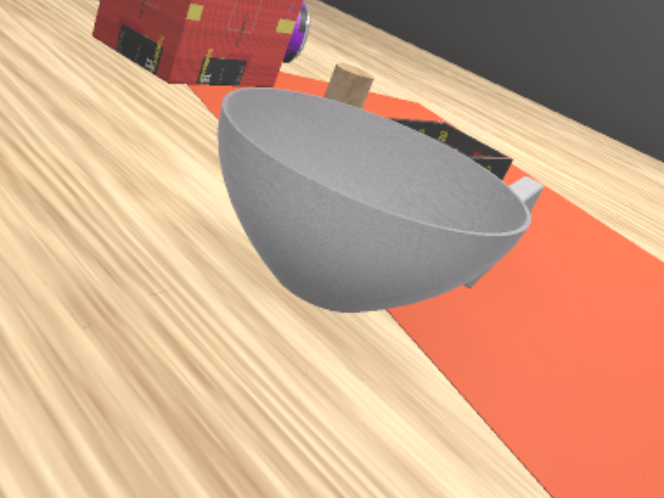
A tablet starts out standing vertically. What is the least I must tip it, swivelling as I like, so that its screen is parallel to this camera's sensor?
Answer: 24 deg
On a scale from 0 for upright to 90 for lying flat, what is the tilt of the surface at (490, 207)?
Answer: 15 deg
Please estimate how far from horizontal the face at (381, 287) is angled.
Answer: 56 deg
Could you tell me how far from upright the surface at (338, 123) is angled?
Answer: 13 deg
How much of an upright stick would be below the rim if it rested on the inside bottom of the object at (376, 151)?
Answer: 5.1 cm
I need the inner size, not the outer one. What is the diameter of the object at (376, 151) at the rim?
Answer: 10.7 cm
